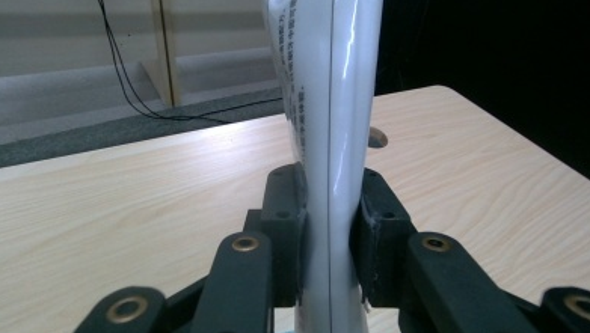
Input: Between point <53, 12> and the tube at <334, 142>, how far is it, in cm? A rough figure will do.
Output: The straight-line distance between the tube at <334, 142> and point <53, 12> is 135 cm.
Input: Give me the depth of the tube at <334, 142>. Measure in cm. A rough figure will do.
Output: The distance from the camera to the tube at <334, 142> is 8 cm.
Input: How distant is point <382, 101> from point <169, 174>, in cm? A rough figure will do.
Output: The segment joining point <169, 174> and point <382, 101> has a length of 35 cm.
